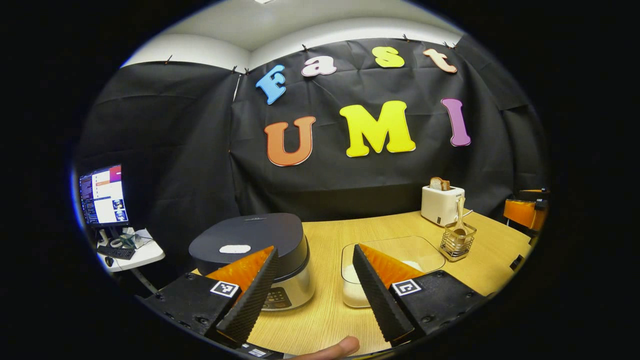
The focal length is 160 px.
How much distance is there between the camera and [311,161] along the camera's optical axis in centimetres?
78.2

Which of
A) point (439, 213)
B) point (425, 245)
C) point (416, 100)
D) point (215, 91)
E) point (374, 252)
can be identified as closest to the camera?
point (374, 252)

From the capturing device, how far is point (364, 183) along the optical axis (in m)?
0.718

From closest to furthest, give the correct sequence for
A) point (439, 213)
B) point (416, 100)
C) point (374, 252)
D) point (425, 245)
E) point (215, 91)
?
point (374, 252), point (425, 245), point (439, 213), point (416, 100), point (215, 91)

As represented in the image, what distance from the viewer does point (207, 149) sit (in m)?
0.773

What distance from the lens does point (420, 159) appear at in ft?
2.016

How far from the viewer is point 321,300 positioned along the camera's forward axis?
0.230 meters

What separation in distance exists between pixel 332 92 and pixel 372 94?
0.214 meters

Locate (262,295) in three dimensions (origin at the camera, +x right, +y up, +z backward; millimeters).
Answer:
(-40, -91, -79)

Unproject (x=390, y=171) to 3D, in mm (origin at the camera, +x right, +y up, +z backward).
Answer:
(329, 54, -676)

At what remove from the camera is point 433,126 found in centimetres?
55.9

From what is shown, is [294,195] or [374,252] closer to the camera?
[374,252]

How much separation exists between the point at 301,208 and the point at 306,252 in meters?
0.603

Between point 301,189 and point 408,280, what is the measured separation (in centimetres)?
74.2

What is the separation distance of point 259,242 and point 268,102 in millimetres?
987

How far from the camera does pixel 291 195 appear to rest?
816 mm

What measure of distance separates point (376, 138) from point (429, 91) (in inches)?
17.13

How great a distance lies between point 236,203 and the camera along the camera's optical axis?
2.940ft

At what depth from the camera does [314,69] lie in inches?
29.12

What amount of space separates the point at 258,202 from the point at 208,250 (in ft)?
2.481

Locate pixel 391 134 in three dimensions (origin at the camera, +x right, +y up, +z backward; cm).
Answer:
(33.4, 24.4, -64.7)

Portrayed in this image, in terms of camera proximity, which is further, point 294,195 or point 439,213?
point 294,195

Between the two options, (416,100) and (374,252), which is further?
(416,100)
